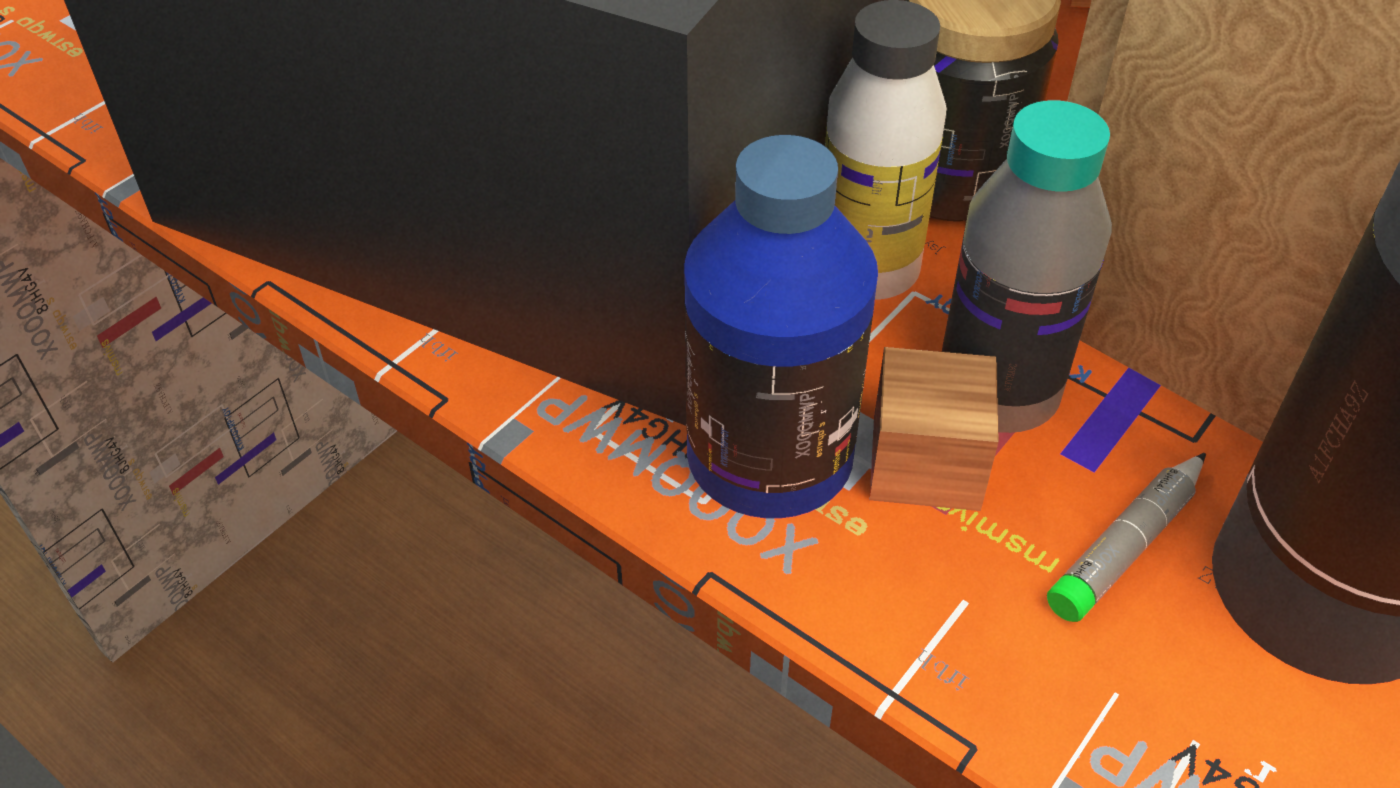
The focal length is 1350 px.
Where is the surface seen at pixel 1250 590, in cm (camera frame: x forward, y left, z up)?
(43.6, -17.7, -6.3)

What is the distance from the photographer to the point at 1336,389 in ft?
1.223

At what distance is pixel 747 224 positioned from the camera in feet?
1.330

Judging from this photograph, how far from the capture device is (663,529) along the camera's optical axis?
47.5 cm

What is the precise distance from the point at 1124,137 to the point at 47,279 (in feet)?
3.094

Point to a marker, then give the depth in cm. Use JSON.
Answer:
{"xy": [1124, 541], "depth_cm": 45.4}

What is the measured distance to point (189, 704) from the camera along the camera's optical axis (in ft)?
4.489

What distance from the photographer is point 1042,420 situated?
1.654ft

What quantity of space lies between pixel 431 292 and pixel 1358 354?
1.063 ft

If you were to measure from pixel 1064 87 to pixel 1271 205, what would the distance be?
22.2 cm

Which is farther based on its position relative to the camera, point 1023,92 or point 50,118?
point 50,118

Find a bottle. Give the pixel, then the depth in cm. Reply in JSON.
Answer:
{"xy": [889, 136], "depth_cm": 49.0}

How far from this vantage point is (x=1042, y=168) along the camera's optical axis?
1.391 feet

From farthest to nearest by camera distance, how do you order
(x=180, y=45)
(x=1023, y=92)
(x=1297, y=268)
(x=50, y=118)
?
1. (x=50, y=118)
2. (x=1023, y=92)
3. (x=180, y=45)
4. (x=1297, y=268)

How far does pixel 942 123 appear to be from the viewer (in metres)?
0.500

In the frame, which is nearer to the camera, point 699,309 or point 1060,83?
point 699,309

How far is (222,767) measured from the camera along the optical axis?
1323 mm

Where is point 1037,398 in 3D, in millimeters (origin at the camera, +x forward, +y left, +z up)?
(491, -122, -2)

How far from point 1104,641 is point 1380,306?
14.7 cm
